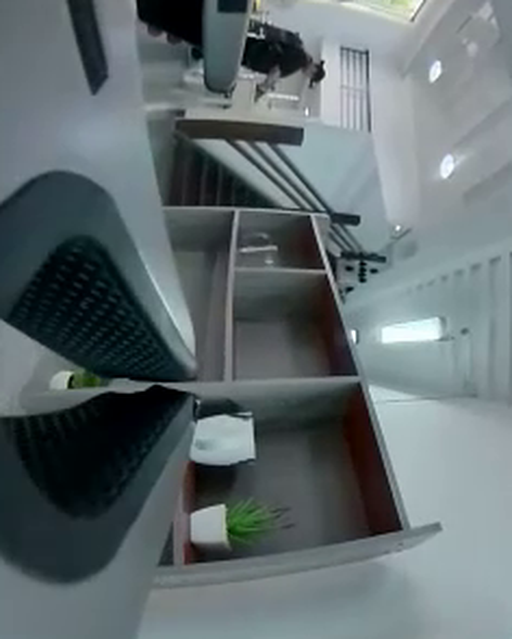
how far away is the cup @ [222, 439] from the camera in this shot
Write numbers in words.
Forty-three centimetres
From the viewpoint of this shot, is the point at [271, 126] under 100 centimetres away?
Nope
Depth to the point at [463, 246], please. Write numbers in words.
Two hundred twenty-five centimetres
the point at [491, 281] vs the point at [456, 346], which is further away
The point at [456, 346]
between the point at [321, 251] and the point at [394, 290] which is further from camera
The point at [394, 290]
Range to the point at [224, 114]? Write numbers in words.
Three hundred thirty-eight centimetres
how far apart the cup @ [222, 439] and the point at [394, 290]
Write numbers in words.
Three hundred fifty-three centimetres
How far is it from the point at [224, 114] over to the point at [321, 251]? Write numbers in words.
Three hundred twenty-six centimetres
